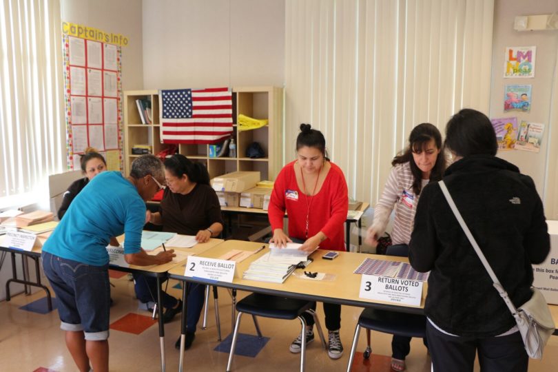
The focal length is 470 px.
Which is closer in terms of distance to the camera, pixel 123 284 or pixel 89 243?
pixel 89 243

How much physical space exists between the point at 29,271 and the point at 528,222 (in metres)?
3.98

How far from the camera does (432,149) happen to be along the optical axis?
238cm

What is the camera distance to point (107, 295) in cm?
228

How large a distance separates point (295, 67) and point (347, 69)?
1.82 feet

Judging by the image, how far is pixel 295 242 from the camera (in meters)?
2.75

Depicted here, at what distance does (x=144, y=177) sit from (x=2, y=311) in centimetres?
216

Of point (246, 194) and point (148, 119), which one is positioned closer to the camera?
point (246, 194)

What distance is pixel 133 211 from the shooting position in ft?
7.20

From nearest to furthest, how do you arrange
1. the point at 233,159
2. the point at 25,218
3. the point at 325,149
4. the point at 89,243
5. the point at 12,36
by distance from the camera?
1. the point at 89,243
2. the point at 325,149
3. the point at 25,218
4. the point at 12,36
5. the point at 233,159

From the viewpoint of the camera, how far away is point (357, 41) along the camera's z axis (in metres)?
4.67

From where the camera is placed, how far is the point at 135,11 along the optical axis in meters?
5.48

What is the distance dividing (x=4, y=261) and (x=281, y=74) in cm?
317

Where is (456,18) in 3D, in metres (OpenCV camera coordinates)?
(1.62, -1.53, 4.31)

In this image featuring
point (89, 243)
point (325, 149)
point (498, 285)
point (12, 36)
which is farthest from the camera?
point (12, 36)

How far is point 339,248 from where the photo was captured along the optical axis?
278cm

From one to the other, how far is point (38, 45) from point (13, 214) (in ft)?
5.42

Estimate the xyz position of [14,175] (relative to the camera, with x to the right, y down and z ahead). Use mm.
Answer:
(-2318, -93, 4117)

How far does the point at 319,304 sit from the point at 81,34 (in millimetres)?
3532

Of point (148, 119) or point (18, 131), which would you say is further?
point (148, 119)

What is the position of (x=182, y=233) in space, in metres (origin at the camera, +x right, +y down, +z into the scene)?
(-0.66, 0.33, 3.22)

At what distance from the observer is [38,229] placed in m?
3.05

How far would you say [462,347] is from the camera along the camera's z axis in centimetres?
151
